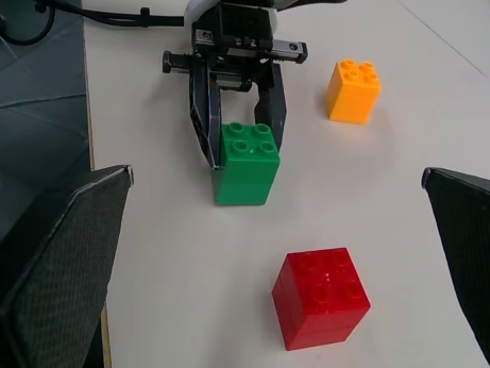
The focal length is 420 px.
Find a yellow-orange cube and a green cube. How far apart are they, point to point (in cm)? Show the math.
Yellow-orange cube: at (354, 90), depth ≈ 31.5 cm
Green cube: at (250, 155), depth ≈ 23.6 cm
Gap across the image ≈ 9.0 cm
Depth gap = 31.5 − 23.6 = 7.9 cm
Straight-line distance = √(gap across the image² + depth gap²) = √(9.0² + 7.9²) = 12.0 cm
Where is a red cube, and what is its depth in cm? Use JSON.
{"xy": [320, 299], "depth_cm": 17.8}
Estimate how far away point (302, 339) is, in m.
0.19
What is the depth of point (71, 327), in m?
0.07
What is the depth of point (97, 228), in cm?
8.1
